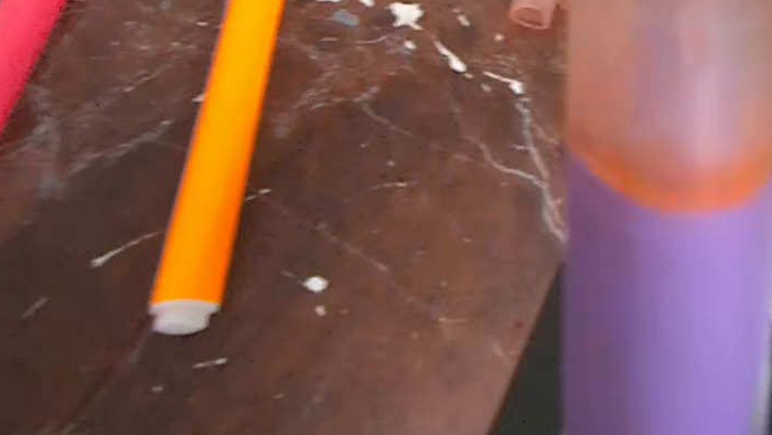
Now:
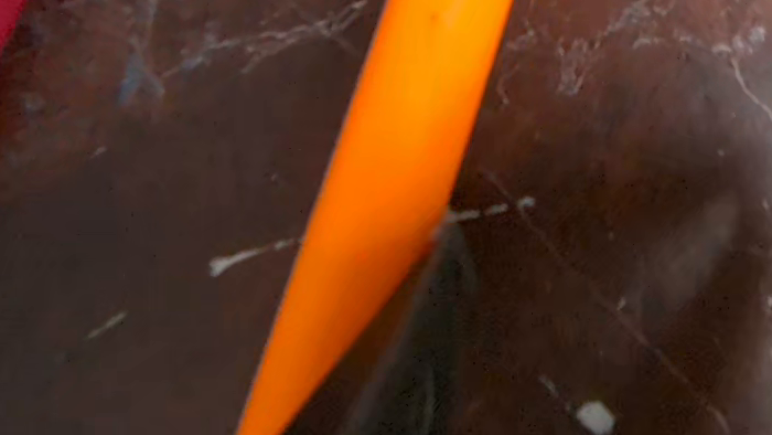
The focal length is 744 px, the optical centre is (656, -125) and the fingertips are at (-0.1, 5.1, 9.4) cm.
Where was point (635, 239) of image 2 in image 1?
[325, 194]
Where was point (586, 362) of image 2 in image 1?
[306, 258]
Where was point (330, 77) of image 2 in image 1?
[154, 158]
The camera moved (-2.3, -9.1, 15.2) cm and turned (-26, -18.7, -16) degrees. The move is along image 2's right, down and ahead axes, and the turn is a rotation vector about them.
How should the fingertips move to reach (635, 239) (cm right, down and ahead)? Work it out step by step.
Same point in image 1: (325, 194)
Lens distortion: small
With the camera's turn undone = (325, 194) rotated by (26, 18.7, 16) degrees = (579, -227)
Disparity in y = -227 − 239 = -466 px
Pixels from centre = -227 − (-125) = -102 px
Depth = (focal length × move down − pixels from centre × move ahead) ÷ disparity = (744 × (-9.1) − (-102) × 15.2) ÷ (-466) = (-6770.4 − (-1550.4)) ÷ (-466) = -5220 ÷ (-466) = 11.2 cm
Right of the camera ≈ -0.3 cm
Down from the camera ≈ 5.1 cm
From the fingertips = (right, down, depth) − fingertips = (-0.3, 5.1, 11.2) − (-0.1, 5.1, 9.4) = (-0.2, 0.0, 1.8) cm
Between the fingers? no
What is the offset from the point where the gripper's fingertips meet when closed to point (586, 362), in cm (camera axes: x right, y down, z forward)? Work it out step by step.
Same point in image 1: (306, 258)
Lens distortion: small
With the camera's turn undone = (306, 258) rotated by (26, 18.7, 16) degrees = (558, -183)
Disparity in y = -183 − 362 = -545 px
Pixels from centre = -183 − (-125) = -58 px
Depth = (focal length × move down − pixels from centre × move ahead) ÷ disparity = (744 × (-9.1) − (-58) × 15.2) ÷ (-545) = (-6770.4 − (-881.6)) ÷ (-545) = -5888.8 ÷ (-545) = 10.8 cm
Right of the camera ≈ -1.0 cm
Down from the camera ≈ 6.6 cm
From the fingertips = (right, down, depth) − fingertips = (-1.0, 6.6, 10.8) − (-0.1, 5.1, 9.4) = (-0.9, 1.5, 1.4) cm
Between the fingers? no
